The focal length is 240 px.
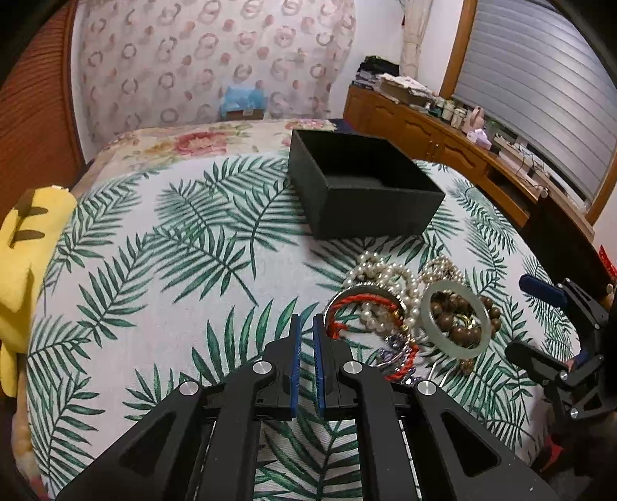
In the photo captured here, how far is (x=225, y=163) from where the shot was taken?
265 mm

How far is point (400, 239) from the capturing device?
22.9 centimetres

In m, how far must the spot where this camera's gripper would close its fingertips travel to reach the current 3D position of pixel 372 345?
0.054

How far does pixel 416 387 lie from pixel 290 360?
0.047 m

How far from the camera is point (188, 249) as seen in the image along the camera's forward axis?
179mm

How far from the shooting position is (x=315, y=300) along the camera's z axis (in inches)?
6.64

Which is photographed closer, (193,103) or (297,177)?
(297,177)

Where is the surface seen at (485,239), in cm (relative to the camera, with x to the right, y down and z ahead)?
(25.2, -3.2, 26.7)

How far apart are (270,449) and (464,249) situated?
0.278 meters

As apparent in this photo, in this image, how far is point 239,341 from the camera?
140 mm

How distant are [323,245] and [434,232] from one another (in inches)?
5.61

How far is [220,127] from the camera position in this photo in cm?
105.0

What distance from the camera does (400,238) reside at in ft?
0.753

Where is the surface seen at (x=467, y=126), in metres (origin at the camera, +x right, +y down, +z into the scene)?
(1.074, -0.919, 1.133)

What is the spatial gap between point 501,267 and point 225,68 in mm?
2091

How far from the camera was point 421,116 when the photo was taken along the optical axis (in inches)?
48.79

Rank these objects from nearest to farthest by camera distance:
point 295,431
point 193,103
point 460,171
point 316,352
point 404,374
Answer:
1. point 316,352
2. point 295,431
3. point 404,374
4. point 460,171
5. point 193,103

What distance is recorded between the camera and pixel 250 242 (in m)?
0.194

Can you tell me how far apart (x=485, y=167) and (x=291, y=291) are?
1.369 m

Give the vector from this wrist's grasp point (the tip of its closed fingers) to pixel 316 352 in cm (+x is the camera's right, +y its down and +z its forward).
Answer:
(0.4, 0.1, -4.2)

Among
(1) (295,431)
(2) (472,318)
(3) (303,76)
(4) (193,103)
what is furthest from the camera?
(3) (303,76)

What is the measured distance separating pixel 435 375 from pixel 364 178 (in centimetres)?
24.6

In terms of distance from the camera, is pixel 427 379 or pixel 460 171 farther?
pixel 460 171

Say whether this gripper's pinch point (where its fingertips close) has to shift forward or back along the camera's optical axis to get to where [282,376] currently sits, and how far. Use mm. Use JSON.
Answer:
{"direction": "back", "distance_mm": 53}

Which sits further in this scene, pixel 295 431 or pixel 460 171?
pixel 460 171

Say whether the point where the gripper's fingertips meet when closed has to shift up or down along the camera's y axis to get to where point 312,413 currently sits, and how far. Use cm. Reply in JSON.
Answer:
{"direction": "down", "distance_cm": 5.3}

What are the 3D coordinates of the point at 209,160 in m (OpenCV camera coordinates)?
(-0.126, -0.130, 0.266)
